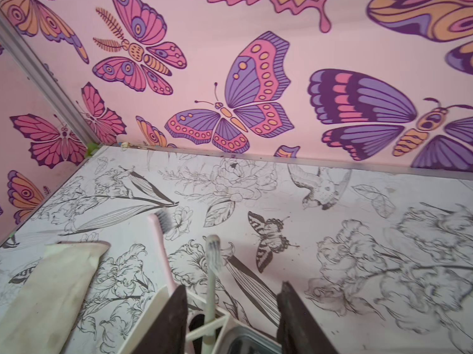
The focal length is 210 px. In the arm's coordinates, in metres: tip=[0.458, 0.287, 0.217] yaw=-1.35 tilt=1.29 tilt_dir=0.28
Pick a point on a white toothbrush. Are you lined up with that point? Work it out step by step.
White toothbrush: at (205, 351)
Spot straight below the gripper: (262, 346)
Offset right in the image ≈ -0.042 m
Offset up in the image ≈ -0.004 m
Image right, in the arm's axes = (cos(yaw), sin(yaw)) = (cos(-1.35), sin(-1.35)) = (0.219, -0.976)
Image up, in the arm's axes = (-sin(yaw), cos(yaw)) = (0.976, 0.219)
Move = offset right × image right + offset up × image up = -0.042 × (0.219, -0.976) + (-0.004) × (0.976, 0.219) = (-0.013, 0.040) m
Target = tip + move = (0.458, 0.287) + (-0.013, 0.040) = (0.445, 0.327) m
Length of the move = √((-0.013)² + 0.040²) = 0.042 m
Lined up (within 0.02 m)? 0.042 ≥ 0.02, so no
